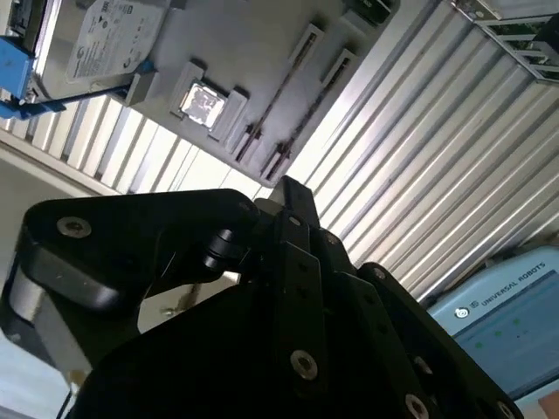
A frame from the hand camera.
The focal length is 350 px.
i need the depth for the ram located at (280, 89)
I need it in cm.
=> 32.8 cm
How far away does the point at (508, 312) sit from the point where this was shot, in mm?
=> 410 mm
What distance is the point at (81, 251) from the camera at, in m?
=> 0.068 m
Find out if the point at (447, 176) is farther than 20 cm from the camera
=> Yes
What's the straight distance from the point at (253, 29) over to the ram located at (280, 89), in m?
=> 0.057 m
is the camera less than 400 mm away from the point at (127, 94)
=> Yes
